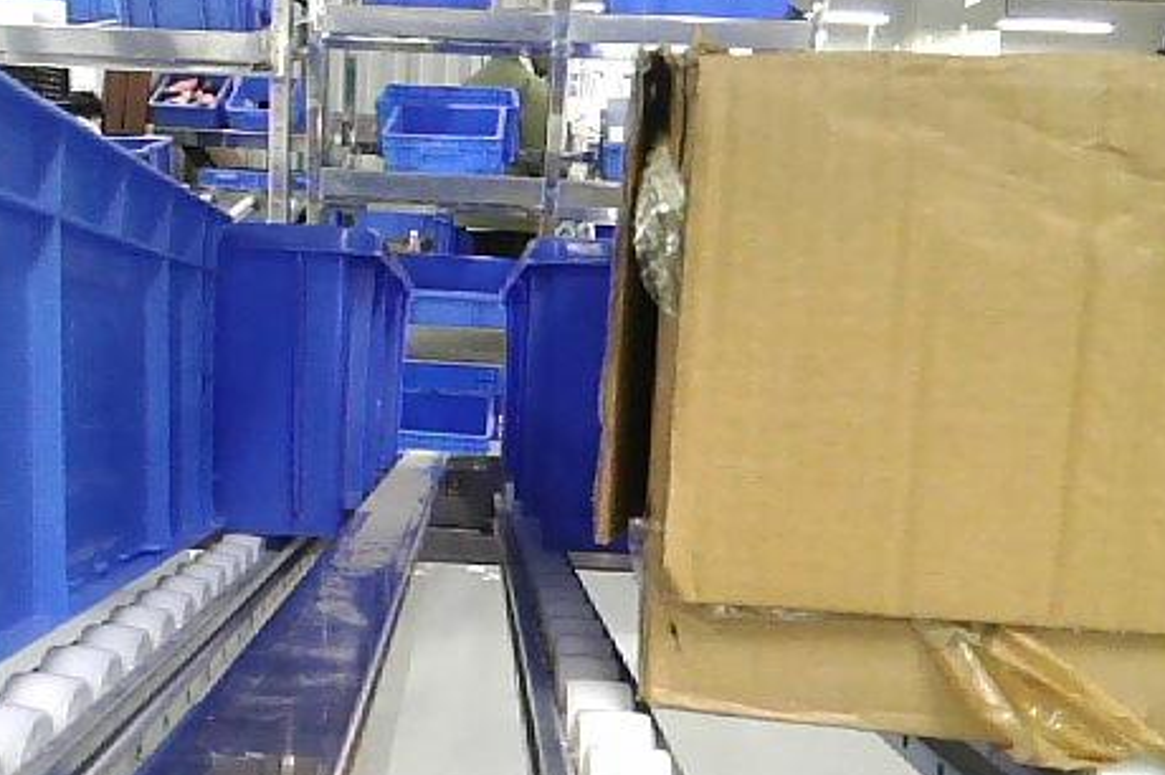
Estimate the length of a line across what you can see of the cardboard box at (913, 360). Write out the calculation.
Physical span ≈ 18.7 cm
Edge pixels: (913, 56), (913, 730)
Apparent span = 730 - 56 = 674 px
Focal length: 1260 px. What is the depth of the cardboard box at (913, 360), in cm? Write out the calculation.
Depth = focal length * physical span / apparent span = 1260 * 18.7 / 674 = 35.0 cm
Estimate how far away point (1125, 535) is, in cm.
34.0
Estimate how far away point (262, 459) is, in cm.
68.4
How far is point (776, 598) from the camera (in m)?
0.360
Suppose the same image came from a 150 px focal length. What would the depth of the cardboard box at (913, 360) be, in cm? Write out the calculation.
Depth = focal length * physical span / apparent span = 150 * 18.7 / 674 = 4.2 cm
